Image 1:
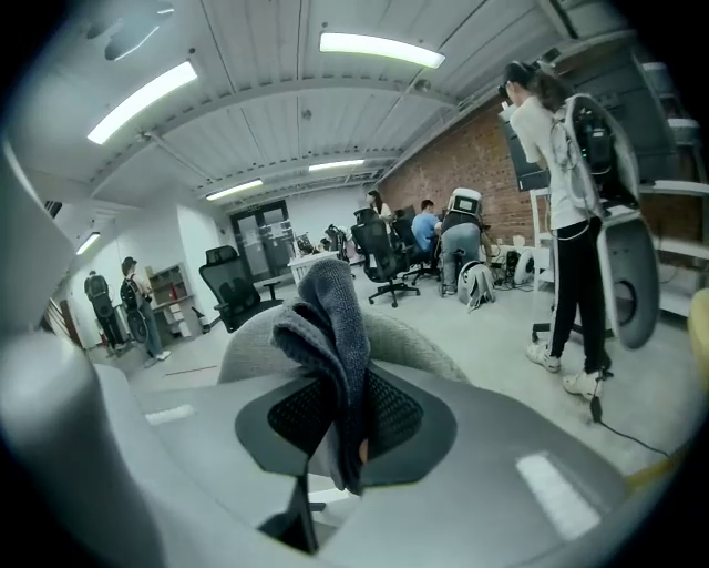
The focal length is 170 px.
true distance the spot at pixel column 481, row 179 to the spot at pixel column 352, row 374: 3.14 m
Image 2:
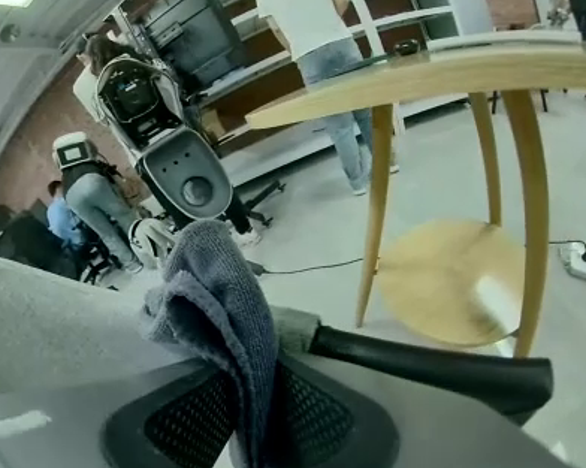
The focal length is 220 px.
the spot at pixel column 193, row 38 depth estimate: 1.04 m
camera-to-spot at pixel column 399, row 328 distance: 0.70 m
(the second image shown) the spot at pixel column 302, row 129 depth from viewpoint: 2.35 m
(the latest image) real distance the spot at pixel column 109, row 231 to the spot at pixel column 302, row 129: 2.12 m
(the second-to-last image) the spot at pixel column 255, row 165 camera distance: 2.75 m
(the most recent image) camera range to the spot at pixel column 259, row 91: 2.08 m
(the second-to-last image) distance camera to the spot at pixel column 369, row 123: 2.33 m
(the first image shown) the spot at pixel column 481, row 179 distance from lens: 1.96 m
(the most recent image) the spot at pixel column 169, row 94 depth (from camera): 0.85 m
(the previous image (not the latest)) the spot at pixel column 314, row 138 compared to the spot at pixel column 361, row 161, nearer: The spot at pixel column 314, row 138
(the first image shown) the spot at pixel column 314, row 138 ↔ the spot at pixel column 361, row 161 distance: 1.08 m
